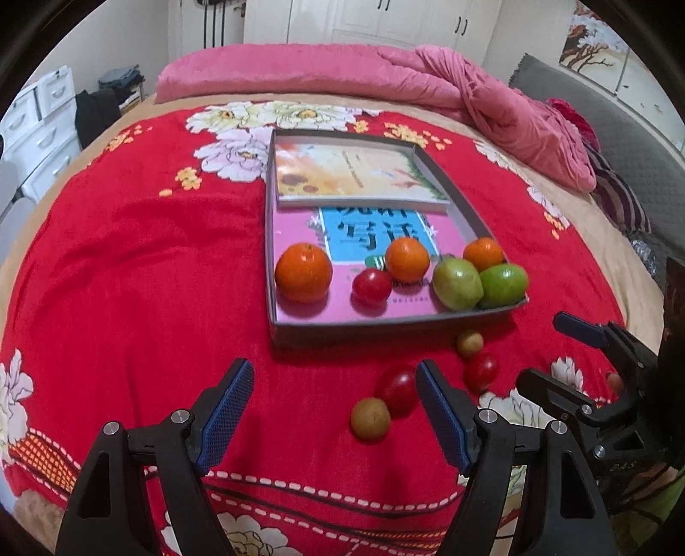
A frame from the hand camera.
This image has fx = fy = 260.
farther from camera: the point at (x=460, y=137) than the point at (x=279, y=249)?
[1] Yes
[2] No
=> 1
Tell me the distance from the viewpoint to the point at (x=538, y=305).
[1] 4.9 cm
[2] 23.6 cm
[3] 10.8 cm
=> 2
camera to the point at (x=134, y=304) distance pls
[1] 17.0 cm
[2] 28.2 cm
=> 1
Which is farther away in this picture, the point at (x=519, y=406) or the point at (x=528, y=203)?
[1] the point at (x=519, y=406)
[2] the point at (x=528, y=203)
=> 2
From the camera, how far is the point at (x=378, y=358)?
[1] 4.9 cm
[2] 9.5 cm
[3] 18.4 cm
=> 3
